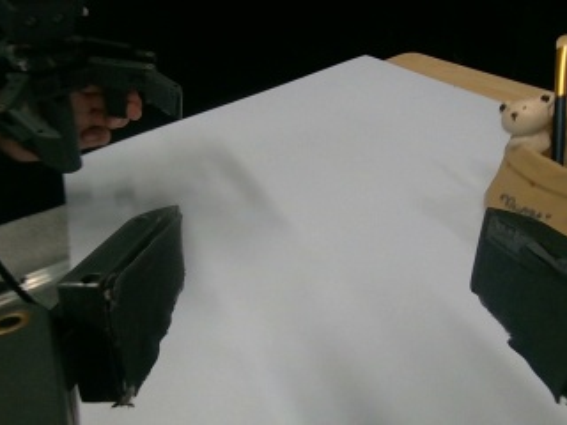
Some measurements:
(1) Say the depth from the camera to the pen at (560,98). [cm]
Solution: around 26.3cm
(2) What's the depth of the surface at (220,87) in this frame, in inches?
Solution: around 43.8in
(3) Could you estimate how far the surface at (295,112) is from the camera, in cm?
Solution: around 52.8cm
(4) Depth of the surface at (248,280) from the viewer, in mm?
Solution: around 308mm
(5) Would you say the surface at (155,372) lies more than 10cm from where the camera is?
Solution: yep
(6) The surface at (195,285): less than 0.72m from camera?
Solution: yep
